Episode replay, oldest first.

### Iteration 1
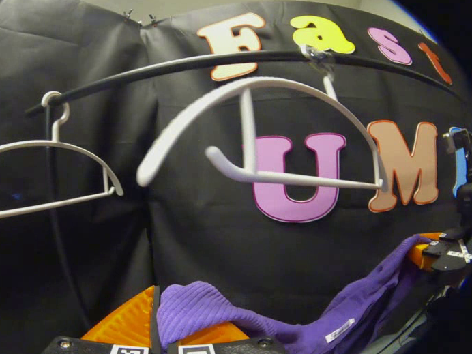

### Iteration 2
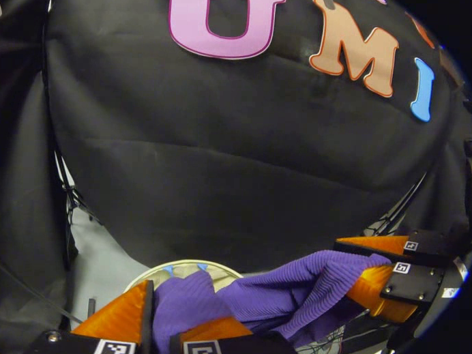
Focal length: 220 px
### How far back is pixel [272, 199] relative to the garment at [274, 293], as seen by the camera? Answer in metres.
0.510 meters

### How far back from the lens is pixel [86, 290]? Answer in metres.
0.601 meters

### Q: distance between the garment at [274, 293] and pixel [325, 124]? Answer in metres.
0.527 meters

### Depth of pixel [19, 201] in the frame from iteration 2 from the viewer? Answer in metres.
0.343 meters

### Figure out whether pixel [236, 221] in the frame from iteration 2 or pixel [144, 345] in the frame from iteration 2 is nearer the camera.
pixel [144, 345] in the frame from iteration 2

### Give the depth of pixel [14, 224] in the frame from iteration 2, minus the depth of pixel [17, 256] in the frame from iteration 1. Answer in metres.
0.084 meters

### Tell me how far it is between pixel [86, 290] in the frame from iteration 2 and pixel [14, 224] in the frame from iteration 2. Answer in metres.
0.477 meters

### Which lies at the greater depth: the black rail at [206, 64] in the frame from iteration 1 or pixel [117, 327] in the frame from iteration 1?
the black rail at [206, 64] in the frame from iteration 1

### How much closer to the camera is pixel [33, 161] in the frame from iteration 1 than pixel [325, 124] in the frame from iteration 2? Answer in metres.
0.273 meters

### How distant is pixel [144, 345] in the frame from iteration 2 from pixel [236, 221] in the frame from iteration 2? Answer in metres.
0.638 meters

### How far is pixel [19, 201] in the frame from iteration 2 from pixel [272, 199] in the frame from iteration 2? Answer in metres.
0.719 meters

